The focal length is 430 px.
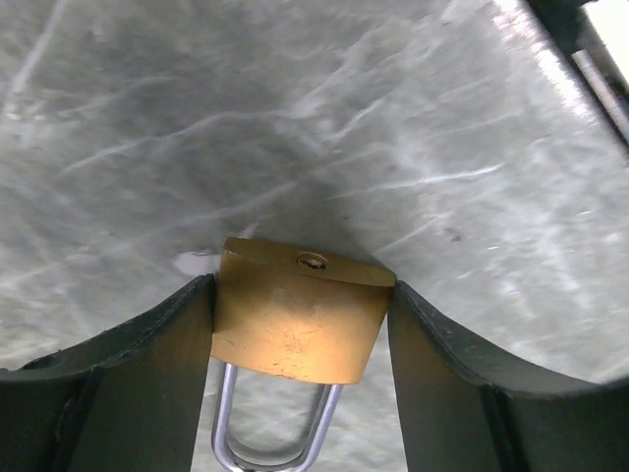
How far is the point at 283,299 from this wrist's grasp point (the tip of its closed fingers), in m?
0.018

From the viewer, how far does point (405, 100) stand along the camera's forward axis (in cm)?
12.5

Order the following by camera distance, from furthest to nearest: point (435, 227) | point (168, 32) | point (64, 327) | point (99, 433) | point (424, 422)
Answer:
point (64, 327) > point (435, 227) > point (168, 32) > point (424, 422) > point (99, 433)

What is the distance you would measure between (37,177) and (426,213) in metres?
0.128

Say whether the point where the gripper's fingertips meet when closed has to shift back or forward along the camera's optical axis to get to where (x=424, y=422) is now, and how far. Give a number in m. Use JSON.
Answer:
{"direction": "back", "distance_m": 0.052}

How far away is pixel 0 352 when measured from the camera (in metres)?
0.172

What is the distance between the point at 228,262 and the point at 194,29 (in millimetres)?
68

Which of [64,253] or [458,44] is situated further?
[64,253]

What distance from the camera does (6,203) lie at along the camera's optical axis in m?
0.144

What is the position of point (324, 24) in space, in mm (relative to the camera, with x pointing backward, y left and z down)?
(-117, -3, -58)

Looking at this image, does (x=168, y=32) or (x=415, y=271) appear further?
(x=415, y=271)

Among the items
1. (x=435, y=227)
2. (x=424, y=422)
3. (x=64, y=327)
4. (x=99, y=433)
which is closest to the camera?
(x=99, y=433)

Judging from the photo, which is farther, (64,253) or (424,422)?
(64,253)

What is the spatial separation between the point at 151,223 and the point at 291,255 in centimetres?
4.9

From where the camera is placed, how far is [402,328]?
0.406 ft

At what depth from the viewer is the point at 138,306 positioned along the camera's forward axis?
0.160m

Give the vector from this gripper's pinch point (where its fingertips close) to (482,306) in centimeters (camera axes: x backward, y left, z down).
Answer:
(-0.5, -6.5, 0.7)

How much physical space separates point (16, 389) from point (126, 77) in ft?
0.330

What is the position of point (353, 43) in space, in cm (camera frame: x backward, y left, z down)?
(-11.9, -1.1, -5.4)

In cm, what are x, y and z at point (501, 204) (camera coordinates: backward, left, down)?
(-13.7, -6.1, -1.0)

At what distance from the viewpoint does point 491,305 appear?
0.506 feet

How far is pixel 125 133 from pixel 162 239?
0.121 feet

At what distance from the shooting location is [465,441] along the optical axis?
0.232 ft

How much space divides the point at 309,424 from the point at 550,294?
0.112 meters

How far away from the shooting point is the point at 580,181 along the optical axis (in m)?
0.133

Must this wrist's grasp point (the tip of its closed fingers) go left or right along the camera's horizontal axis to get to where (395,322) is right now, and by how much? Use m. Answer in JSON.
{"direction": "right", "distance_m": 0.029}

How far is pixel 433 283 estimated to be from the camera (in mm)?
151
